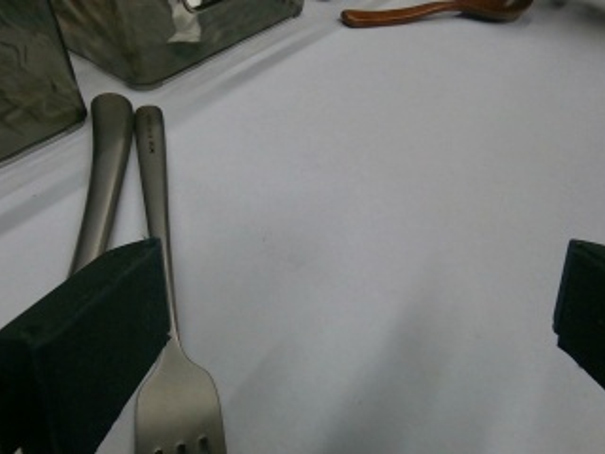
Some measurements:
- estimated 3D distance, the metal fork at (x=172, y=377) to the spot at pixel (x=44, y=40): 13.6 centimeters
- estimated 3D distance, the spot at pixel (x=138, y=294) to the spot at pixel (x=197, y=388): 6.3 centimeters
- estimated 3D distance, the spot at pixel (x=503, y=390) to the spot at pixel (x=67, y=80): 21.0 centimeters
- estimated 3D distance, the spot at pixel (x=405, y=379) to the spot at pixel (x=235, y=248): 7.9 centimeters
- proximity winner the spot at pixel (x=67, y=80) vs the metal fork at (x=172, y=377): the metal fork at (x=172, y=377)
